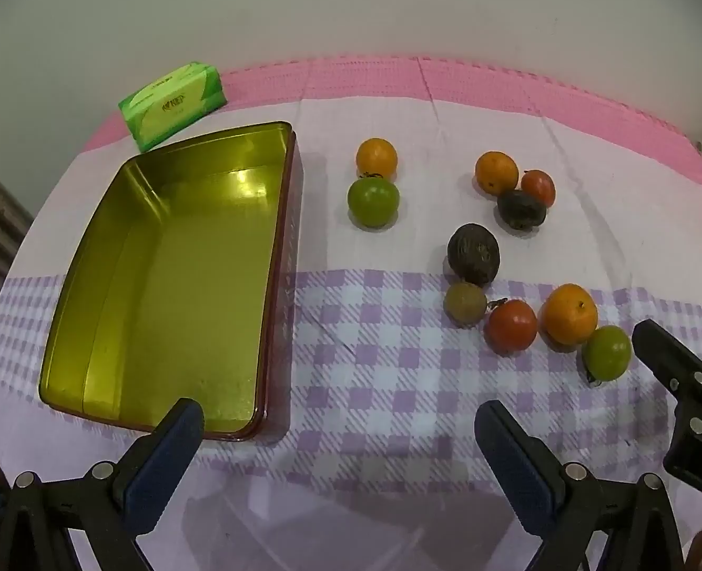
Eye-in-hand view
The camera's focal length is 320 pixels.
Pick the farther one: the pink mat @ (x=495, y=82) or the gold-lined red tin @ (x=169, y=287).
pink mat

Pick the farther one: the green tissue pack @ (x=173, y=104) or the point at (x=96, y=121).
point at (x=96, y=121)

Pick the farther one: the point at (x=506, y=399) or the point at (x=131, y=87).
point at (x=131, y=87)

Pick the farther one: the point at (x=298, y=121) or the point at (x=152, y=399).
point at (x=298, y=121)

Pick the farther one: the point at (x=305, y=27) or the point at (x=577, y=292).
point at (x=305, y=27)

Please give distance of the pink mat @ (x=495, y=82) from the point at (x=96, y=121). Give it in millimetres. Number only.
745

